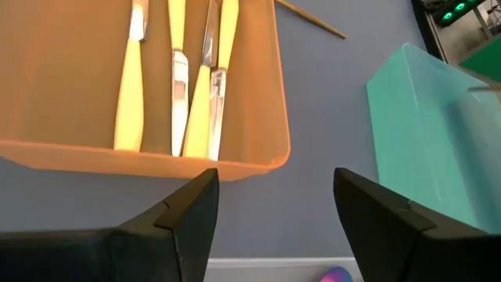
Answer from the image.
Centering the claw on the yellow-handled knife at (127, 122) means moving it 105 millimeters left and 1 millimeter up.
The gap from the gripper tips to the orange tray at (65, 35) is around 225 millimeters.
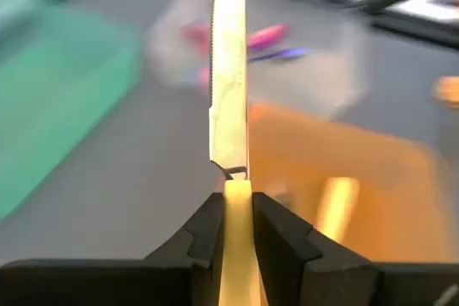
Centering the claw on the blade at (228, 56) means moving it 3 millimeters left and 55 millimeters up.
